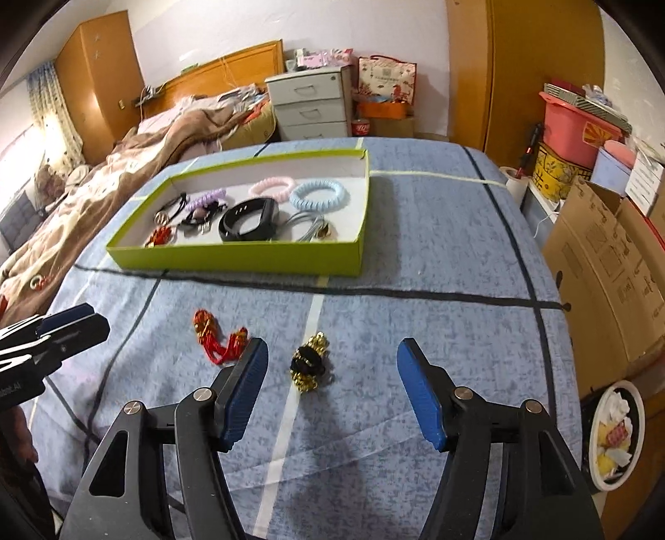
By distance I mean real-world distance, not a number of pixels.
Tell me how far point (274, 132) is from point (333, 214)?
128.6 centimetres

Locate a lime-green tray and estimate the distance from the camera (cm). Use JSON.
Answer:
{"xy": [233, 259], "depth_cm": 17.5}

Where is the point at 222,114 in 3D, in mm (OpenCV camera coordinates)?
(-569, -865, 1047)

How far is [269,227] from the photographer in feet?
0.640

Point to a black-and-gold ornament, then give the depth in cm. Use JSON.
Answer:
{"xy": [309, 366], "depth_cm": 12.8}

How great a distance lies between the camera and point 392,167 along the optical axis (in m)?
0.269

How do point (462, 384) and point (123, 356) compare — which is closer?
point (462, 384)

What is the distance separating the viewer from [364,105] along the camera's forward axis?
3.987ft

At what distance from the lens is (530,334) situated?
12.4 cm

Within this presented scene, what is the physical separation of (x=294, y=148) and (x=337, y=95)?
98.2 cm

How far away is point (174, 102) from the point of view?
1.409m

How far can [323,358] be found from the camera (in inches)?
5.47

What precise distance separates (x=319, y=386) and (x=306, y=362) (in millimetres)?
16

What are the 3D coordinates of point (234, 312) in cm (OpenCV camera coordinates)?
(-6.6, 2.3, 16.6)

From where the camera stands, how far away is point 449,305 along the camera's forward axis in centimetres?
14.9

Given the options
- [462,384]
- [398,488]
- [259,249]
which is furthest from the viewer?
[259,249]

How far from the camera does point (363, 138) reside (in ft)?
1.102

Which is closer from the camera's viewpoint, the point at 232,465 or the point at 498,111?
the point at 232,465

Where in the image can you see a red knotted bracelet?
(205, 333)

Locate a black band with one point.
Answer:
[249, 219]

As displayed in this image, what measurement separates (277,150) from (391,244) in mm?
261
